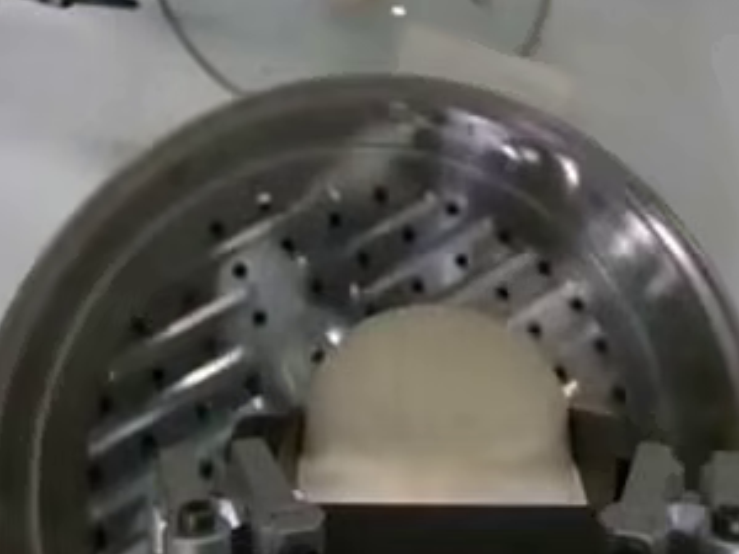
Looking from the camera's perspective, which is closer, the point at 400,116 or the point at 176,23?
the point at 400,116

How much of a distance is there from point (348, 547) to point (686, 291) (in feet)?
0.700

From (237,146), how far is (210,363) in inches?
3.87

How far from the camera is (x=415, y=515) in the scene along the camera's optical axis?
0.533ft

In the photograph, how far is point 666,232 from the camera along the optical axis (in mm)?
316

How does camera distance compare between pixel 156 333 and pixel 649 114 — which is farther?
pixel 649 114

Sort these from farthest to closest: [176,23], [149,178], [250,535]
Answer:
[176,23]
[149,178]
[250,535]

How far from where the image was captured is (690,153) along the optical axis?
0.560 m

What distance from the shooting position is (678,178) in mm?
556

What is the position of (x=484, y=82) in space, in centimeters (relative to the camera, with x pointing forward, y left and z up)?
(34.0, -4.9, 8.3)

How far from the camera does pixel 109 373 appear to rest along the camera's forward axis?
0.351 meters

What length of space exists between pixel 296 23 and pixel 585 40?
0.204 meters

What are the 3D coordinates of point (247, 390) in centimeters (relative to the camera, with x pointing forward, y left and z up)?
(35.8, 5.3, -4.9)

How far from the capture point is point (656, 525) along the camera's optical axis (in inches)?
5.86

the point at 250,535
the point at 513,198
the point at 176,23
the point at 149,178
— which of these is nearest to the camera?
the point at 250,535

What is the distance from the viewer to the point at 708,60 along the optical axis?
57.4 centimetres

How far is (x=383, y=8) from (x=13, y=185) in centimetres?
26.7

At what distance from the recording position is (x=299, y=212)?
0.365 metres

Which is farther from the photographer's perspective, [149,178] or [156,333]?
[156,333]

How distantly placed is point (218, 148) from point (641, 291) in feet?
0.600

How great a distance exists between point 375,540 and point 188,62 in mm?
440

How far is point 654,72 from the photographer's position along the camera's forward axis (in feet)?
1.858

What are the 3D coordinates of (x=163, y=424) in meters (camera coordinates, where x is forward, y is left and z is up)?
(0.352, 0.088, -0.063)
